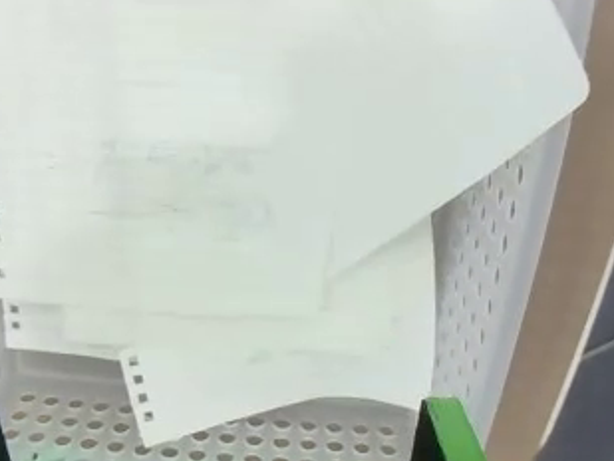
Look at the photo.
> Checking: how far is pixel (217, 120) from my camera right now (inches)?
approx. 10 in
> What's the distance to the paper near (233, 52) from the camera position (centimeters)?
approx. 24 cm
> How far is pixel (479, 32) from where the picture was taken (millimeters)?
approx. 203 mm
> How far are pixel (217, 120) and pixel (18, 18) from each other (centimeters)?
approx. 8 cm
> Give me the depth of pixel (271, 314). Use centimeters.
approx. 29 cm
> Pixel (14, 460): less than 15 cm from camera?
nope
